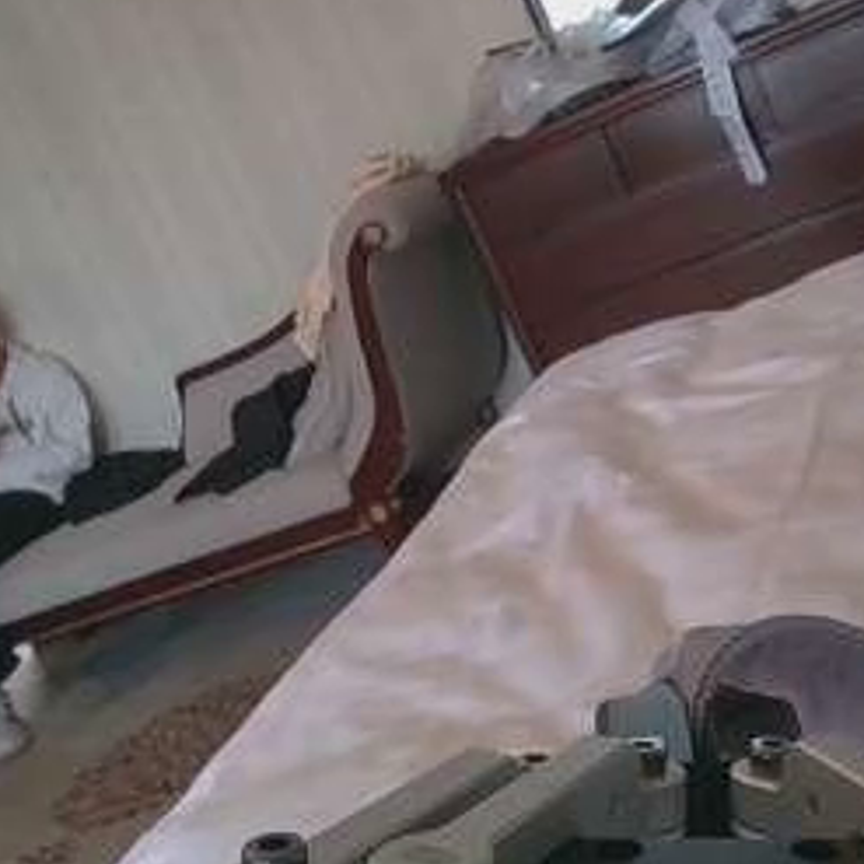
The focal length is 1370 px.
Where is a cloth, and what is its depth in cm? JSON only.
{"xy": [29, 421], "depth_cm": 404.0}
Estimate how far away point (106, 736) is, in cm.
324.6
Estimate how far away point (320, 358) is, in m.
3.18
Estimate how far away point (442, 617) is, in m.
0.99
